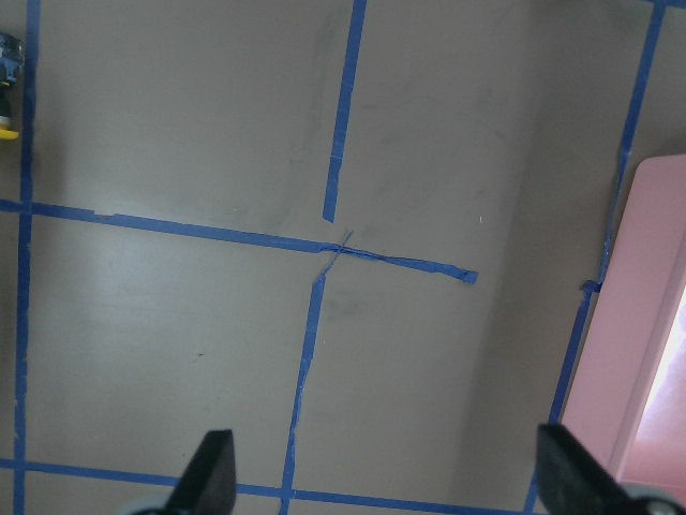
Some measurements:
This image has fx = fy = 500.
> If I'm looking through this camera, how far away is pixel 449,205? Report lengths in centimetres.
41.7
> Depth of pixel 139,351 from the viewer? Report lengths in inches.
17.0
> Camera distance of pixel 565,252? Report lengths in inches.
16.9
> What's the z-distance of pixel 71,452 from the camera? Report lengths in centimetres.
44.9
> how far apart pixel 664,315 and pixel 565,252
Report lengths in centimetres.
9.9
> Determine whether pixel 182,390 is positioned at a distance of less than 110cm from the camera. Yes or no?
Yes
